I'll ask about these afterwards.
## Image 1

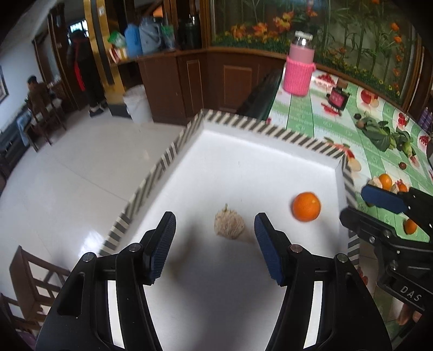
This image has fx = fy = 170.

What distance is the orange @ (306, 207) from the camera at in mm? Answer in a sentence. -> That's 150 mm.
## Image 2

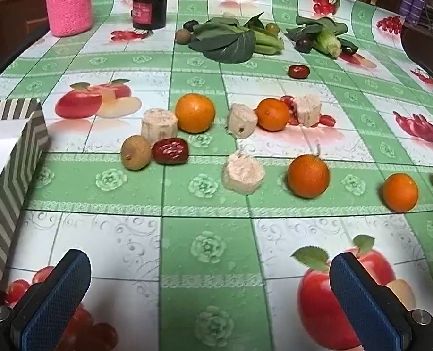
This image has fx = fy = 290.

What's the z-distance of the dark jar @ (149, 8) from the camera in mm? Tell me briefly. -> Roughly 398 mm.
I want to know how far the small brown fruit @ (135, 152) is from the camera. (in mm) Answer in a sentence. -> I'd say 199 mm.
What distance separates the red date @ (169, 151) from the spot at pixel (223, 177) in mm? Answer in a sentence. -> That's roughly 43 mm.
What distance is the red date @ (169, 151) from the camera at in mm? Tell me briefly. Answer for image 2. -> 208 mm or so.
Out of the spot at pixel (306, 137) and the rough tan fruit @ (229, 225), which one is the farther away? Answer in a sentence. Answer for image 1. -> The spot at pixel (306, 137) is further away.
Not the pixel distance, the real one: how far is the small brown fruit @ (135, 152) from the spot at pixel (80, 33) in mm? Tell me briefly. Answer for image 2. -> About 351 mm apart.
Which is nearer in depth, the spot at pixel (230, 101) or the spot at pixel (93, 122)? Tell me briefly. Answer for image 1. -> Going with the spot at pixel (230, 101).
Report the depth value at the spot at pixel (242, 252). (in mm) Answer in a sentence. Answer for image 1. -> Its depth is about 149 mm.
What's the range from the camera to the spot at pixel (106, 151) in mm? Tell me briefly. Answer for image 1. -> 1420 mm or so.
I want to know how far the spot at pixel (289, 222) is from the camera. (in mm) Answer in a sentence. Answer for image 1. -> It's roughly 168 mm from the lens.
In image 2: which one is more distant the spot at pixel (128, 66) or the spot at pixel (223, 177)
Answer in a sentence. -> I think the spot at pixel (128, 66).
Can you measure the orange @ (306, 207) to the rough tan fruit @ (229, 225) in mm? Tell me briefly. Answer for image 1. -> 81 mm or so.
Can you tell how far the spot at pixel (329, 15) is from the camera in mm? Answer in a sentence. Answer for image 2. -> It's 547 mm away.
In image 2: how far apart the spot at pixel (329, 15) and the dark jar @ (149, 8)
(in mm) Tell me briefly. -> Somewhere around 400 mm.
